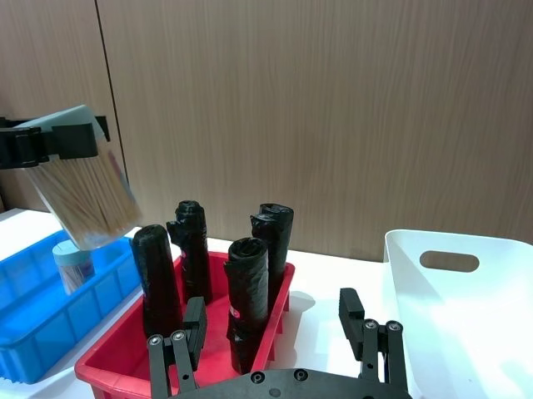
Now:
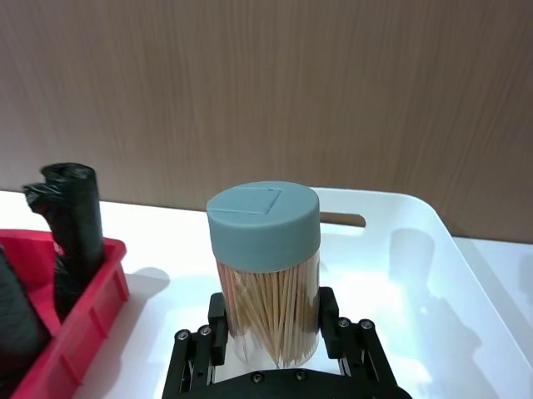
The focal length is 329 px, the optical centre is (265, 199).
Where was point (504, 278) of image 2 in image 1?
out of view
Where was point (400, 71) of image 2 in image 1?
[500, 149]
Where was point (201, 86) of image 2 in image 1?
[341, 158]
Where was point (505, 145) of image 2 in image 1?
out of view
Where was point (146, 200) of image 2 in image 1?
hidden
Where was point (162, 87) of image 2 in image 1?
[312, 159]
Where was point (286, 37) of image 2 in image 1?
[410, 127]
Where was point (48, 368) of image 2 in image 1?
[274, 331]
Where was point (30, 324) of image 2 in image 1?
[266, 299]
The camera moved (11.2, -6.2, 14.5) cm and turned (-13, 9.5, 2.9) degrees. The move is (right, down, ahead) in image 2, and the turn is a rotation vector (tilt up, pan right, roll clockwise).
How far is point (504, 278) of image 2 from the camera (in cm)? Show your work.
In image 1: out of view, so can't triangulate
Depth by eye ≈ 41.3 cm
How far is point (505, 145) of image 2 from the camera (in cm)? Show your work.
In image 1: out of view, so can't triangulate
Depth by eye ≈ 38.9 cm
